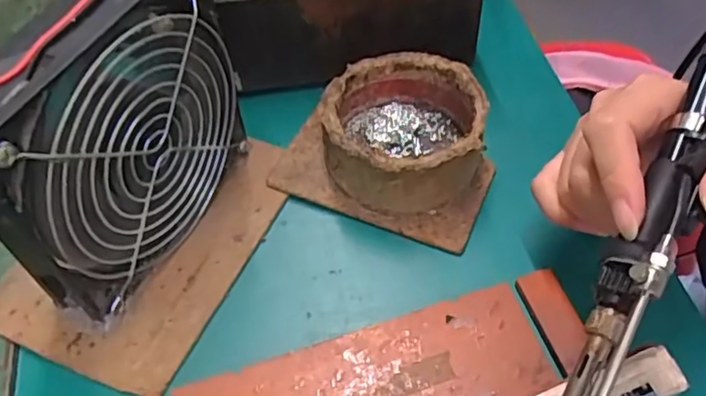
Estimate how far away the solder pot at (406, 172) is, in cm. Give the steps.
Endpoints: (317, 111), (488, 111)
Real span ≈ 9.0 cm
Span in pixels = 488 − 317 = 171 px
Focal length ≈ 610 px
Distance = focal length × real span / span in pixels = 610 × 9.0 / 171 = 32.1 cm
